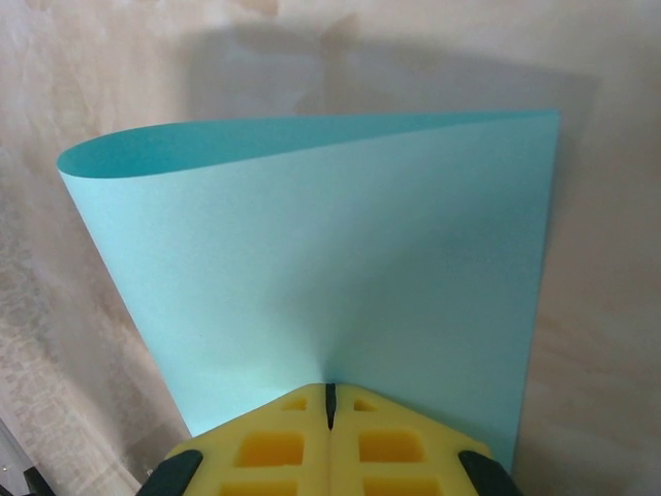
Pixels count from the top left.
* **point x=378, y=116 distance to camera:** 7cm
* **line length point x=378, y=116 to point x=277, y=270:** 3cm
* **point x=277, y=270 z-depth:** 8cm
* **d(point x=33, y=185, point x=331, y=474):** 20cm
